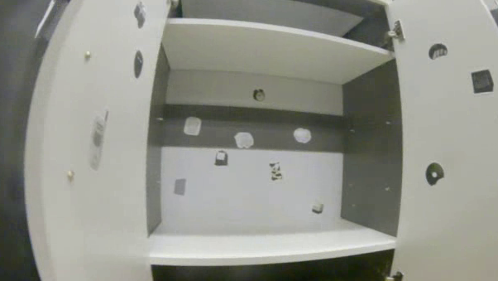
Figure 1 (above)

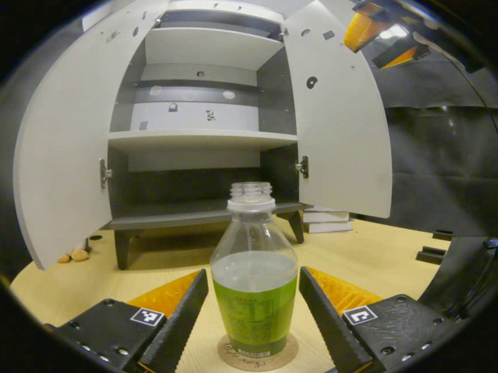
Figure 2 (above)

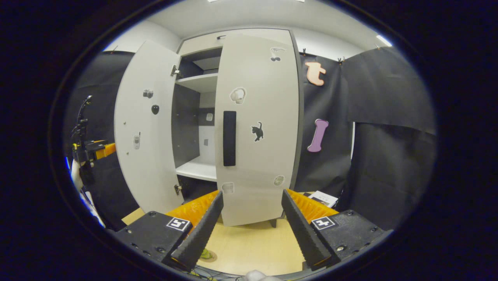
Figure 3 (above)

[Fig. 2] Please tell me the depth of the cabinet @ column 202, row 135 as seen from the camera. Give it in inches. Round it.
14
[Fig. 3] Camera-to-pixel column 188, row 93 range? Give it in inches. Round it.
21
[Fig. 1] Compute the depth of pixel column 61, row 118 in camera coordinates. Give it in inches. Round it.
5
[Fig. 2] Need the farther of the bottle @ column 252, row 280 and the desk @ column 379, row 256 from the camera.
desk
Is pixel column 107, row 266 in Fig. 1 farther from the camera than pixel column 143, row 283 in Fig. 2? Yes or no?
no
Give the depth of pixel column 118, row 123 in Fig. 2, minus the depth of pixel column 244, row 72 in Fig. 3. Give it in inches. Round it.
3
